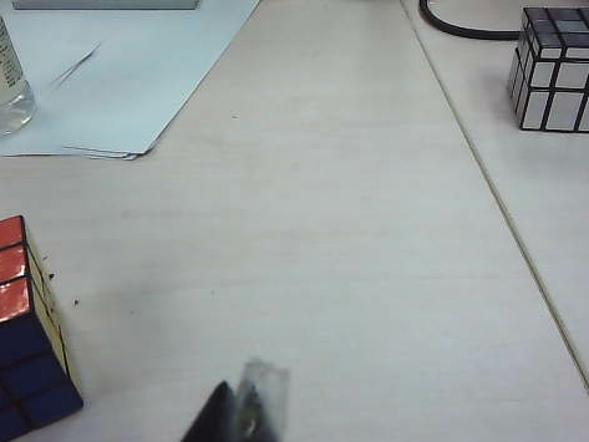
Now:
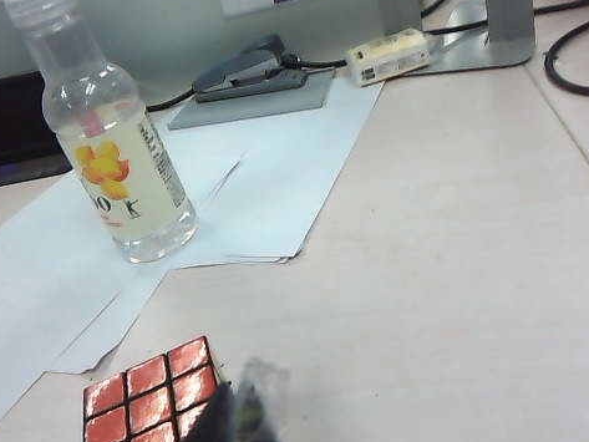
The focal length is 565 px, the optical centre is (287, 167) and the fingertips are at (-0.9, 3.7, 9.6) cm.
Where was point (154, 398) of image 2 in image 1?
out of view
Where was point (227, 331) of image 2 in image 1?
[56, 224]
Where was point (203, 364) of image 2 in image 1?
[15, 244]
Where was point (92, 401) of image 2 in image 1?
out of view
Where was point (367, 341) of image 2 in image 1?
[211, 241]
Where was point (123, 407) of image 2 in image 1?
out of view
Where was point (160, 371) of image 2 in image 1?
out of view
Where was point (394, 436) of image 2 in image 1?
[225, 332]
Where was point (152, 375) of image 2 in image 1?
out of view
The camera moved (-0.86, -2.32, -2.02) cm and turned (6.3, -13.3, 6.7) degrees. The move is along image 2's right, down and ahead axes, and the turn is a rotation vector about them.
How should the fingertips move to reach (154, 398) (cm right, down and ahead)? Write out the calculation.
Match in image 1: out of view, so can't triangulate
Depth ≈ 23.3 cm
Right of the camera ≈ -5.4 cm
Down from the camera ≈ 9.4 cm
Offset = (right, down, depth) - fingertips = (-5.4, 9.4, 23.3) - (-0.9, 3.7, 9.6) = (-4.5, 5.7, 13.7) cm
Between the fingers? no
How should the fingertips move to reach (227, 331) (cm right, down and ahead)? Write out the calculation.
Match in image 1: (56, 224)
Lens distortion: small
Corrected for the turn = (56, 224) rotated by (-6.3, 13.3, -6.7) degrees = (206, 300)
Parallax in y = 300 - 331 = -31 px
Pixels from centre = 300 - 167 = 133 px
Depth = (focal length · move down - pixels from centre · move ahead) / parallax = (565 · (-2.32) - 133 · (-2.02)) / (-31) = (-1310.8 - (-268.66)) / (-31) = -1042.14 / (-31) = 33.6 cm
Right of the camera = (x - centre x) · depth / focal length = (227 - 287) · 33.6 / 565 = -3.6 cm
Down from the camera = (y - centre y) · depth / focal length = (331 - 167) · 33.6 / 565 = 9.8 cm
Offset = (right, down, depth) - fingertips = (-3.6, 9.8, 33.6) - (-0.9, 3.7, 9.6) = (-2.7, 6.1, 24.0) cm
Between the fingers? no
